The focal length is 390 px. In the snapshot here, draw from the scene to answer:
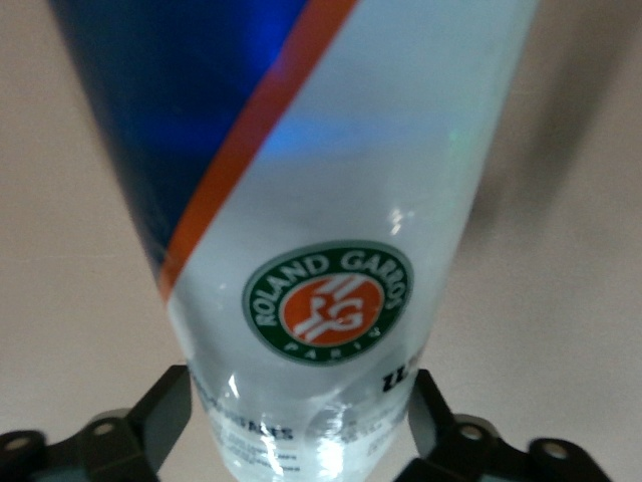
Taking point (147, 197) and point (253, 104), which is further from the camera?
point (147, 197)

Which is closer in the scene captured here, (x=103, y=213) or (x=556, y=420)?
(x=103, y=213)

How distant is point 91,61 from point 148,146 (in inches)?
1.24

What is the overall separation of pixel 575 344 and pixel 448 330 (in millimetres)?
62

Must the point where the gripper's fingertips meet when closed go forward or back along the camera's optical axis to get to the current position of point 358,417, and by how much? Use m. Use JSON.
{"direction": "back", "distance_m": 0.049}

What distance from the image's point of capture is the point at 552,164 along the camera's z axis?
122 millimetres

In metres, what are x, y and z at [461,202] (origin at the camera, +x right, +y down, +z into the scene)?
(0.035, -0.011, 0.098)

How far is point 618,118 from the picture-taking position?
0.365ft

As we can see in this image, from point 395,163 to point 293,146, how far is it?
2.1cm

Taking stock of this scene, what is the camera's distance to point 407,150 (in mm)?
77

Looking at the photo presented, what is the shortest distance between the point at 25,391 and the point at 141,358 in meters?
0.097

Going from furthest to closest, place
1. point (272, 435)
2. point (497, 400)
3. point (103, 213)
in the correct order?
point (497, 400) → point (103, 213) → point (272, 435)

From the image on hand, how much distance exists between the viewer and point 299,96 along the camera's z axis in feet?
0.223

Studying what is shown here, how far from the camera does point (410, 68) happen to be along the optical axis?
7.0 centimetres

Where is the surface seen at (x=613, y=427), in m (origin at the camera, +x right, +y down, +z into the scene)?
(0.179, 0.112, 0.238)

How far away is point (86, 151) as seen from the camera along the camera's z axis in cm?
12.6

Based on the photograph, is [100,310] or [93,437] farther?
[100,310]

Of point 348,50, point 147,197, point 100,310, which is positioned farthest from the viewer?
point 100,310

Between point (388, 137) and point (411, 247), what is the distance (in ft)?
0.092

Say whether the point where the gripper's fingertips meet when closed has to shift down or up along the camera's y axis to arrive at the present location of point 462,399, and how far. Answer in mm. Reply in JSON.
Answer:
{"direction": "down", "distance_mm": 26}

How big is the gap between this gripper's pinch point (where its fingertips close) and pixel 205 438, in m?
0.156

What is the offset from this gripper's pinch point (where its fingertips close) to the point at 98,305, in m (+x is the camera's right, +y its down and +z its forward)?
(-0.095, -0.034, 0.016)

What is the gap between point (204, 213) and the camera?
3.14 inches

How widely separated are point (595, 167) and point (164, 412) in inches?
6.30

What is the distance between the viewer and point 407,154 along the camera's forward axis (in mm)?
78

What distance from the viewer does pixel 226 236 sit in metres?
0.080

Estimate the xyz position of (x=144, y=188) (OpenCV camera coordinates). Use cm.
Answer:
(-4.2, -1.3, 9.0)
